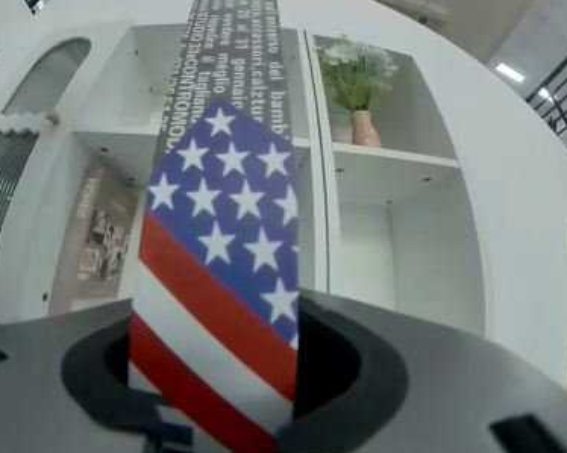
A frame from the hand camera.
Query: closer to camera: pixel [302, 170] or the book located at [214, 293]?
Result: It's the book located at [214, 293].
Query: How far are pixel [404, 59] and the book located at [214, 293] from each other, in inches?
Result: About 24.9 inches.
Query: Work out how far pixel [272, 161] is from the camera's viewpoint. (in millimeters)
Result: I'd estimate 69 millimeters.
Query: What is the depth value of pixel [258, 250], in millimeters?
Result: About 64 millimeters from the camera.
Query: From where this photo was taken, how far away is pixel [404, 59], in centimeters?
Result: I'd estimate 43.8 centimeters.
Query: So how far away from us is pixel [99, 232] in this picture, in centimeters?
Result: It's about 33.0 centimeters away.
